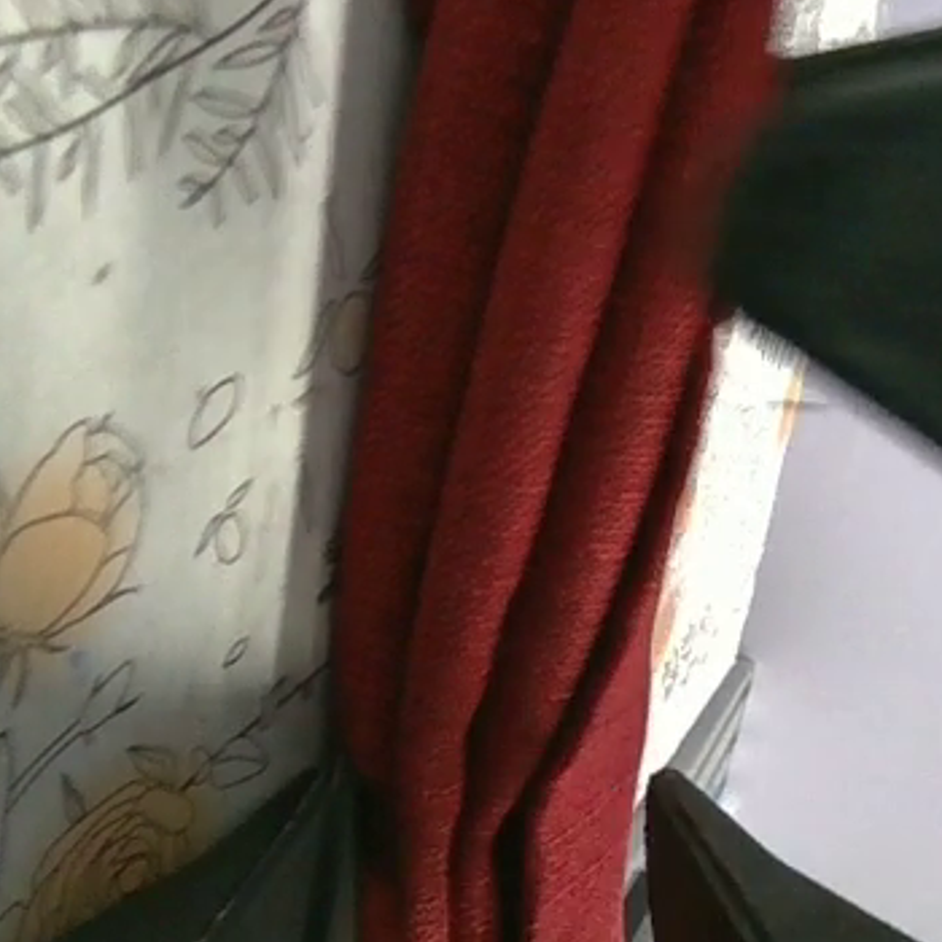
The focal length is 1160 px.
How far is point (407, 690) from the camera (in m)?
0.136
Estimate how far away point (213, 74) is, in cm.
9.6
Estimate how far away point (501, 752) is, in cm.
13.5
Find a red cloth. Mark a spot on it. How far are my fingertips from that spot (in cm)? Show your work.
Where the fingertips would meet: at (491, 777), depth ~ 14.9 cm
Red cloth: at (593, 82), depth ~ 11.1 cm
Ahead = object depth - fingertip depth = 11.1 - 14.9 = -3.8 cm
Right of the fingertips ~ 1.0 cm
Down from the fingertips ~ -7.1 cm
Straight-line distance = sqrt(ahead**2 + right**2 + down**2) = sqrt((-3.8)**2 + 1.0**2 + (-7.1)**2) = 8.1 cm
